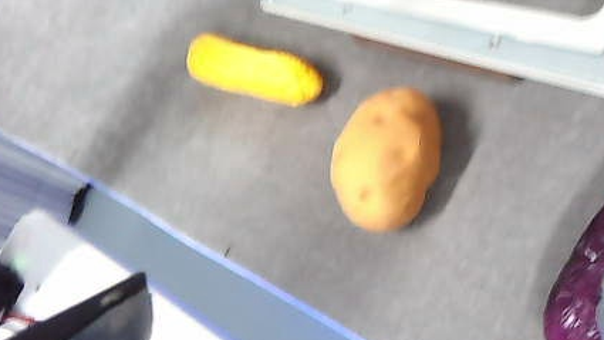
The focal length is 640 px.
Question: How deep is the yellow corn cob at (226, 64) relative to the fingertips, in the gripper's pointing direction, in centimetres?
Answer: I'd say 37.9 cm.

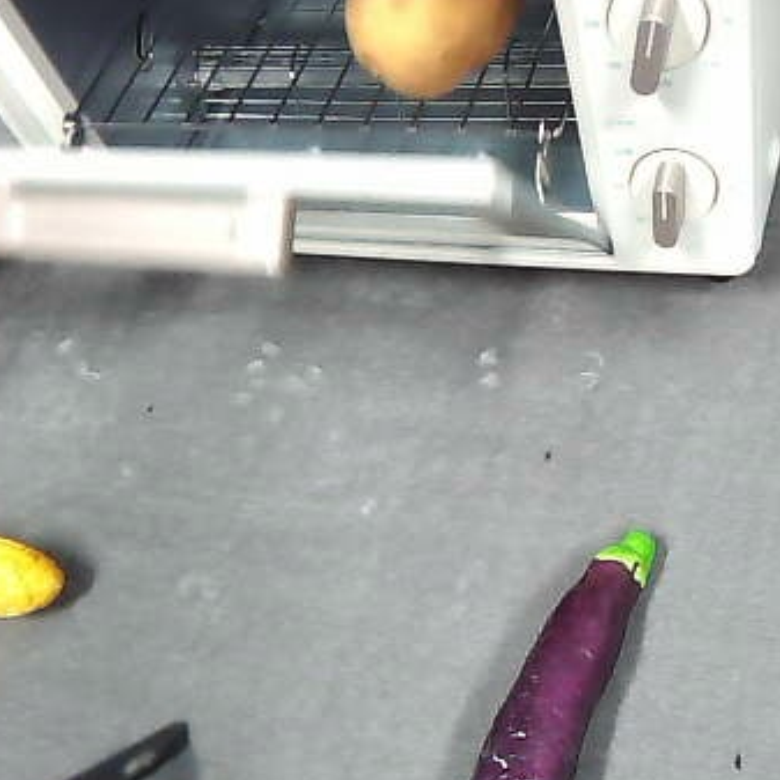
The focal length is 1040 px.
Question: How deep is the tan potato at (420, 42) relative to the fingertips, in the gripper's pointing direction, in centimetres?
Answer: I'd say 31.1 cm.

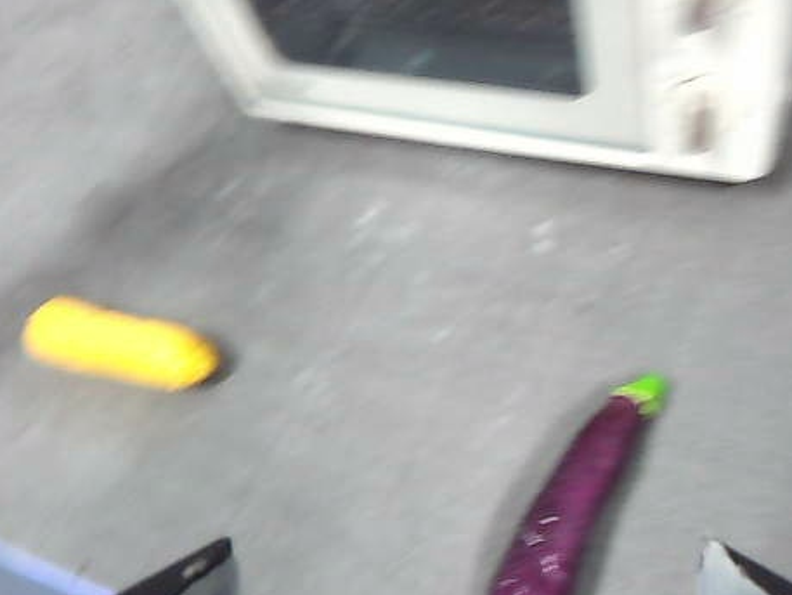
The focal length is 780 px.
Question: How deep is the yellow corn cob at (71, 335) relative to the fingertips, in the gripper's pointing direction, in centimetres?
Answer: I'd say 35.5 cm.

